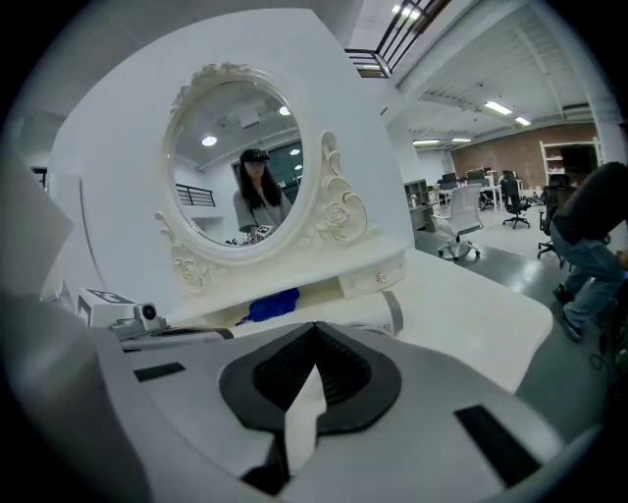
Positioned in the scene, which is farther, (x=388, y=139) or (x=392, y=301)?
(x=388, y=139)

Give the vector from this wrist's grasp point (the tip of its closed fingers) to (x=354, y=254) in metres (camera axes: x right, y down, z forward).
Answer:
(0.106, -0.040, 0.263)

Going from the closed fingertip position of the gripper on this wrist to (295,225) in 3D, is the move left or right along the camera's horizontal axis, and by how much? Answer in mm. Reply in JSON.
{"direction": "left", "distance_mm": 46}

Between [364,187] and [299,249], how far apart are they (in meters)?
0.26

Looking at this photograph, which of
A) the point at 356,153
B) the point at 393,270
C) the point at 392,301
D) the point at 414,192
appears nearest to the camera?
the point at 392,301

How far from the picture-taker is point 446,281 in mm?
268

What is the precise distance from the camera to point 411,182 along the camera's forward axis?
326.5cm

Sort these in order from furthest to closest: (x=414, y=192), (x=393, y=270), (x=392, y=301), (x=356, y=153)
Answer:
(x=414, y=192)
(x=356, y=153)
(x=393, y=270)
(x=392, y=301)

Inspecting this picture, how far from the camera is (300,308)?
14.69 inches

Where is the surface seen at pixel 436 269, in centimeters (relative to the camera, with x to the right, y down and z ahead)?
(31.1, 5.1, 32.0)

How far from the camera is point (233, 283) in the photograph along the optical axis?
1.378ft

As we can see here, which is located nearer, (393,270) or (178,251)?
(393,270)

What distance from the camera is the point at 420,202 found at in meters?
3.32

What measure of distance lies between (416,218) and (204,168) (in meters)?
4.83

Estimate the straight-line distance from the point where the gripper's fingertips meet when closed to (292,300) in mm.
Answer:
309

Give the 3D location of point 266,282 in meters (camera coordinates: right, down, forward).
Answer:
(-0.130, 0.086, 0.376)

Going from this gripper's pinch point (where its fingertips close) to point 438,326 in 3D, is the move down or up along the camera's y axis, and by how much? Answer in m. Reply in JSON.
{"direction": "down", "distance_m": 0.074}

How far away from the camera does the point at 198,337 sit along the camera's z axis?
86 millimetres

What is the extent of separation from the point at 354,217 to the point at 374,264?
0.505 feet

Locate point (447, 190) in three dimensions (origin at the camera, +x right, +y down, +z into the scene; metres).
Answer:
(4.498, -2.032, 3.856)

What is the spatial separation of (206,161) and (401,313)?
12.595 feet

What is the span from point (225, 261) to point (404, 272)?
499mm

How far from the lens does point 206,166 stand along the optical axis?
8.101 feet

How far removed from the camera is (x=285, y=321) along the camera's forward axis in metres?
0.34

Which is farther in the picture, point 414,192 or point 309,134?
point 414,192

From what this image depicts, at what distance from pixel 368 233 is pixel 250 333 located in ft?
1.37

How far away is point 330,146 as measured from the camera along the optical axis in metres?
0.35
